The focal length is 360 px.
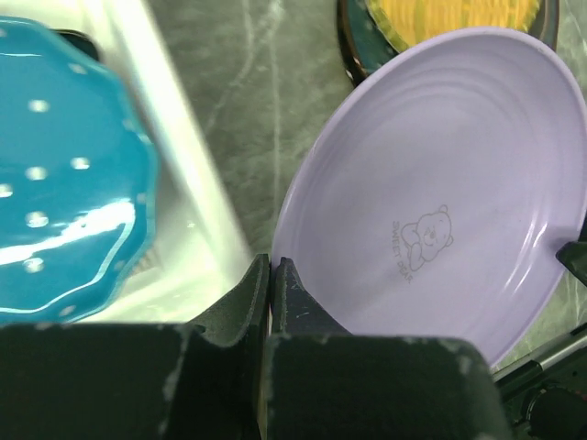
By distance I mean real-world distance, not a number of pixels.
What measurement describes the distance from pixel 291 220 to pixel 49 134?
176mm

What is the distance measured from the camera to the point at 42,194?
222mm

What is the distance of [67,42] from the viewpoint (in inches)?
8.49

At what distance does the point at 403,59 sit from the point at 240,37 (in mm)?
228

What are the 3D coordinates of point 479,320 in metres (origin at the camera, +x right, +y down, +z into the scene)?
(0.119, 0.063, 0.227)

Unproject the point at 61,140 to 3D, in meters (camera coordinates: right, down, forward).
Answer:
(-0.144, -0.051, 0.221)

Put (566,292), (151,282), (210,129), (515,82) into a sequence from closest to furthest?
(515,82), (151,282), (210,129), (566,292)

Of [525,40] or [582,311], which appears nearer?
[525,40]

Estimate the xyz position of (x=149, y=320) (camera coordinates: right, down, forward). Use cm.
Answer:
(-11.8, 8.1, 29.5)

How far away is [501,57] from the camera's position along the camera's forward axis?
15.7cm

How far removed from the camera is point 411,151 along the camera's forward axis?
0.173m

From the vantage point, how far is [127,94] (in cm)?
23.6

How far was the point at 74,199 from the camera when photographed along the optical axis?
0.224 m

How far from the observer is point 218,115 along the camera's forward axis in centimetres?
31.7

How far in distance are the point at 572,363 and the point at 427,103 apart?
42.4 centimetres

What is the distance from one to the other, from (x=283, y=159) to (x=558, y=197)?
210 mm

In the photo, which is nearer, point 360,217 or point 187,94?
point 360,217

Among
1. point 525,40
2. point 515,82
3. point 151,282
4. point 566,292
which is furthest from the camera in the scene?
point 566,292

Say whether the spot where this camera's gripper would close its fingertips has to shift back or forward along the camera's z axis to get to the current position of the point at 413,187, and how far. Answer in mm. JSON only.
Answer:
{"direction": "forward", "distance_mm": 33}

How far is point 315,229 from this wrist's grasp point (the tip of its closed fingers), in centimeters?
2.5

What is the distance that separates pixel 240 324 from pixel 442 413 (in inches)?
2.21

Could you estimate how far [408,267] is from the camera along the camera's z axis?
0.200m

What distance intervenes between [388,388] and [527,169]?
220mm

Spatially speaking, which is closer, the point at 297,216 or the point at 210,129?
the point at 297,216

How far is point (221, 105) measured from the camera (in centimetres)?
31.7

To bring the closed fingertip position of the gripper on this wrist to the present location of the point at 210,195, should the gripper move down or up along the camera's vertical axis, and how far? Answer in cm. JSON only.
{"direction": "up", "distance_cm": 2.9}

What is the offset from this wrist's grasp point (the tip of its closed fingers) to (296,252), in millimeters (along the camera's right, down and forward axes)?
(8, -4, 8)
